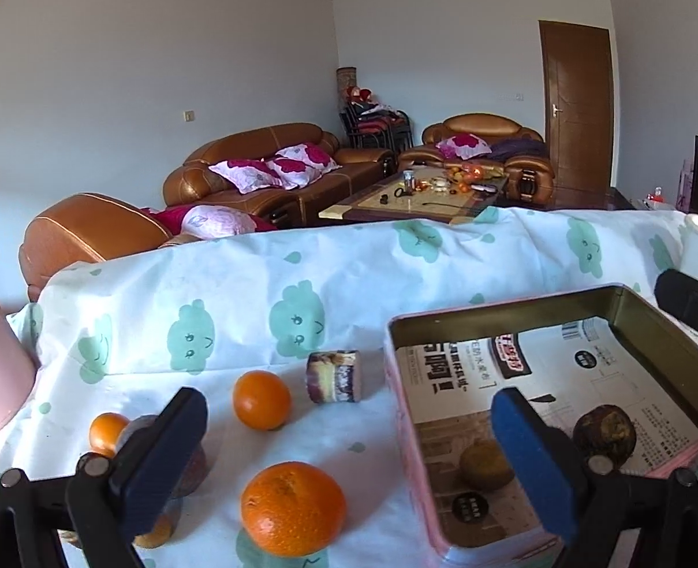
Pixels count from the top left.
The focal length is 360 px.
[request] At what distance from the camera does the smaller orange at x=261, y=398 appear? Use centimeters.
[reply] 19.4
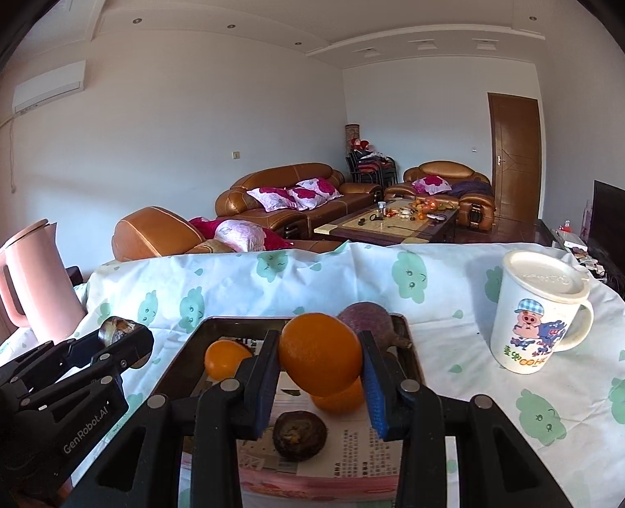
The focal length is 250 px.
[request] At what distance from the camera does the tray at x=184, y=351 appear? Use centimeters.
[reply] 19.6
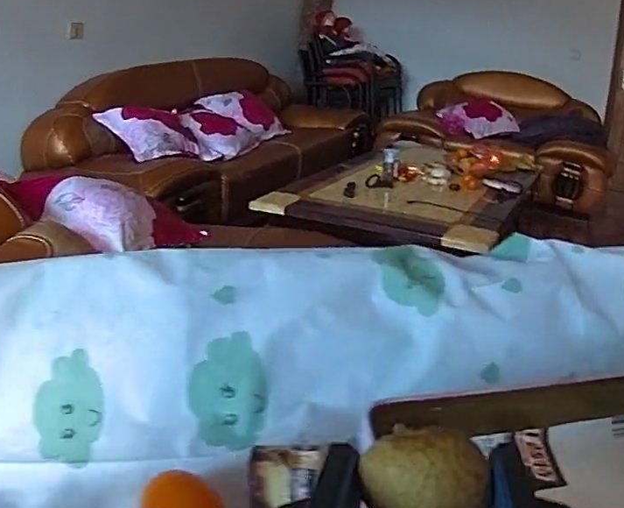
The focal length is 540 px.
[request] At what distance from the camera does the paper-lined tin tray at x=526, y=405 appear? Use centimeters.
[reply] 23.5
